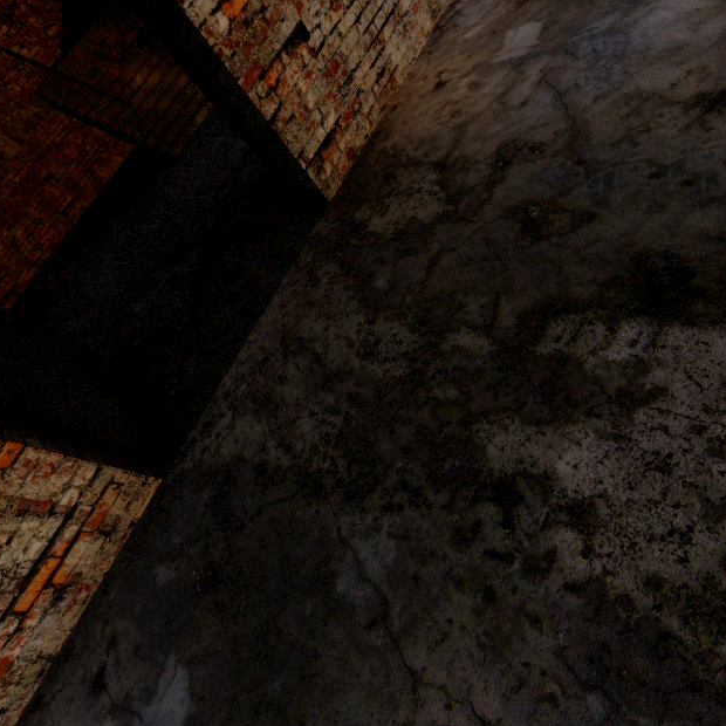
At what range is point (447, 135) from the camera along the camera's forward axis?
261cm

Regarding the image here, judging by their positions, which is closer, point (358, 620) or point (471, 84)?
point (358, 620)

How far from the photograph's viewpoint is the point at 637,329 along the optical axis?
4.61 ft

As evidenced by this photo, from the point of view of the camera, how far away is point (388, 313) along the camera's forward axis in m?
2.12

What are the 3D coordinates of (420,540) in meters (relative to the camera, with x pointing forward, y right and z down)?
(1.47, 0.23, 0.69)

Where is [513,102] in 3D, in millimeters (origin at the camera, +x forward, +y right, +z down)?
(2396, 959, -1662)

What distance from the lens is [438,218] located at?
7.43ft

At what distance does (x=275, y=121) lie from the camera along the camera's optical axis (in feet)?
8.38

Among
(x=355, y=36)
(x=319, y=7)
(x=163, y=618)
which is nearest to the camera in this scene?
(x=163, y=618)

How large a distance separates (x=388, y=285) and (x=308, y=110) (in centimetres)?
155

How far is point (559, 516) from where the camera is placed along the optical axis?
1.27 m

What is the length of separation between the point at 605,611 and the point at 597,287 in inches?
46.1

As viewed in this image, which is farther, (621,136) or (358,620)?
(621,136)

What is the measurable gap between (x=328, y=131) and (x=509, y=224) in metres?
1.74

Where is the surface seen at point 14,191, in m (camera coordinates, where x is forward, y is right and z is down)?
(8.02, -7.48, -3.68)

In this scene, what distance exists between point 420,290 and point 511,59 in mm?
1948

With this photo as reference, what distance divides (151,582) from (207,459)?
72 cm

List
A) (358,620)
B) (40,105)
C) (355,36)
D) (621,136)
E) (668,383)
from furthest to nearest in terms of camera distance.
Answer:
1. (40,105)
2. (355,36)
3. (621,136)
4. (358,620)
5. (668,383)

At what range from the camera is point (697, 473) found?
1135 millimetres

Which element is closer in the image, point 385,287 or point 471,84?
point 385,287

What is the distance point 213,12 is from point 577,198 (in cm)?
227

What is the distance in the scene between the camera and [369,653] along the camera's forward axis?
54.2 inches

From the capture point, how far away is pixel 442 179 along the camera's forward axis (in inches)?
95.2
